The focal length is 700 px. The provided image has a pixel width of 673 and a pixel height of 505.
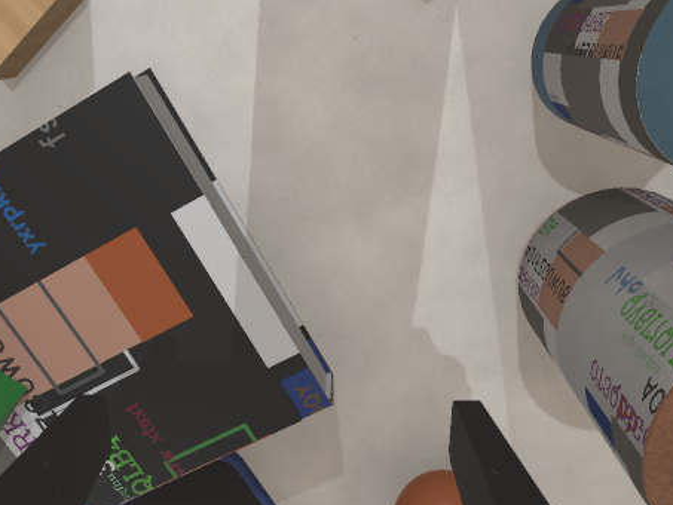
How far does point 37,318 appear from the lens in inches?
9.56

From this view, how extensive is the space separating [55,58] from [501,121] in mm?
155

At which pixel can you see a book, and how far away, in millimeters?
(61,308), 242 millimeters

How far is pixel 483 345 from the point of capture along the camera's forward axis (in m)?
0.274

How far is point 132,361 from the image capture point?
248 mm

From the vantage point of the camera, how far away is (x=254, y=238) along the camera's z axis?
26.1cm

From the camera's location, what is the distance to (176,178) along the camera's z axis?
8.98 inches

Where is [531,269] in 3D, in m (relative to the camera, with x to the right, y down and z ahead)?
(0.067, 0.006, 0.247)

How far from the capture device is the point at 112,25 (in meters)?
0.239

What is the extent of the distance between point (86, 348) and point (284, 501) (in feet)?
0.363

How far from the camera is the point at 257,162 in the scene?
0.253 metres

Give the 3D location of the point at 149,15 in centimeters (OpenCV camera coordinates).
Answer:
(-6.3, -7.9, 23.9)

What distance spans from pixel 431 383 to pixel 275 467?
7.5 cm

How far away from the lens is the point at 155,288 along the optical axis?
9.43 inches
